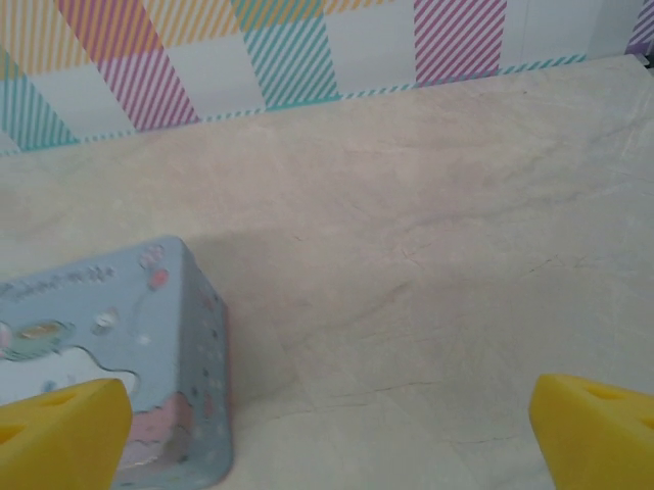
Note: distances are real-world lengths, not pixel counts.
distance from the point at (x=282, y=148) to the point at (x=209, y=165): 7.7 centimetres.
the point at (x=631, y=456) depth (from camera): 6.5 centimetres.
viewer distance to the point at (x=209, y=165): 41.1 centimetres.
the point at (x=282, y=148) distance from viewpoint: 40.5 centimetres.
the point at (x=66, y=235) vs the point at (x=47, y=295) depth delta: 15.4 centimetres.
